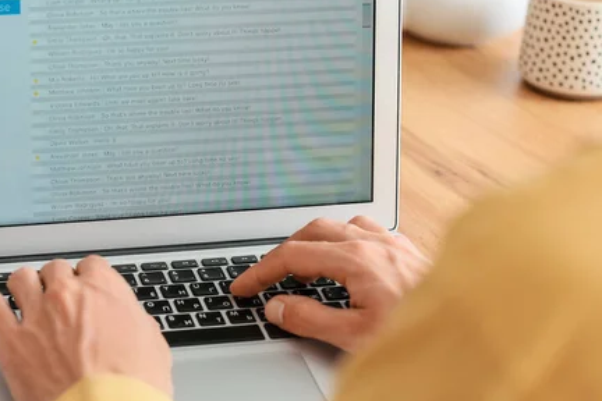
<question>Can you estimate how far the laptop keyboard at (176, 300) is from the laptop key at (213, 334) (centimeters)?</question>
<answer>approx 4.4 cm</answer>
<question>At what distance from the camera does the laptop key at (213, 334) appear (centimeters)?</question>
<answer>Somewhere near 114.9 cm.</answer>
